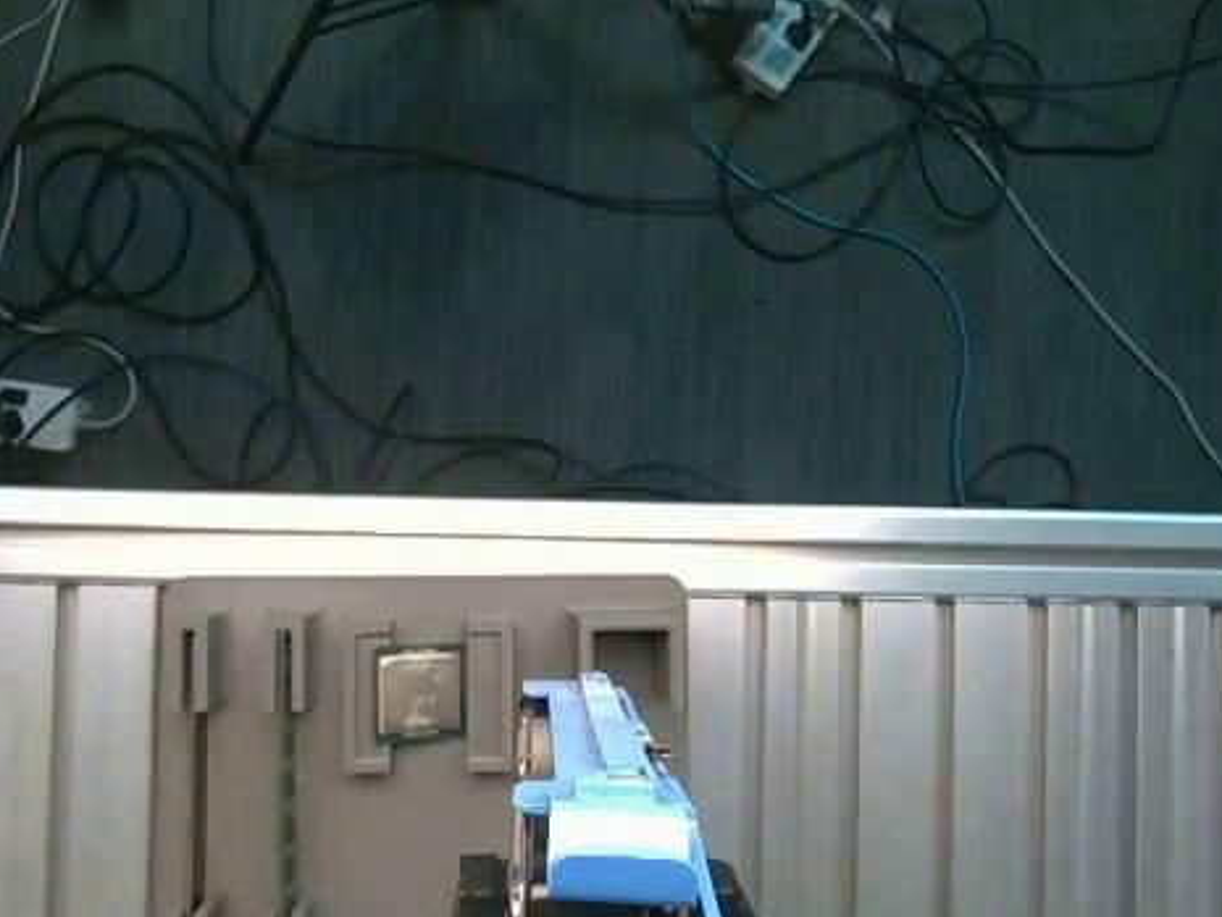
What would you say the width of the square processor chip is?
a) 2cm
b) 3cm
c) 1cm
b)
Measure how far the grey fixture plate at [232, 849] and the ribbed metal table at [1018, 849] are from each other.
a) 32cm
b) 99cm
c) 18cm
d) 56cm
a)
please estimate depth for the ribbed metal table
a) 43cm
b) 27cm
a)
